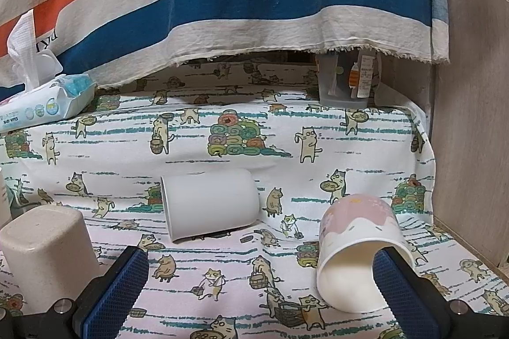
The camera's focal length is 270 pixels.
**Question:** Find the true width of the grey-white cup at pixel column 211, row 203. Use a full sentence.
**Answer:** To fit around the grey-white cup at pixel column 211, row 203, the fingers should spread 3in.

**Question:** Find the distance between the pink-and-white cup at pixel column 359, row 252 and the camera. Use a full sentence.
**Answer:** Seen from the camera, the pink-and-white cup at pixel column 359, row 252 lies at a depth of 9in.

**Question:** Estimate how far from the lens the wooden panel at pixel column 487, row 137 is. Use a full sentence.
**Answer:** The wooden panel at pixel column 487, row 137 lies at roughly 10in from the camera.

**Question:** Which is nearer in depth, the beige cup at pixel column 47, row 256 or the grey-white cup at pixel column 211, row 203? Use a full sentence.
**Answer:** Between the grey-white cup at pixel column 211, row 203 and the beige cup at pixel column 47, row 256, the nearer to the camera turns out to be the beige cup.

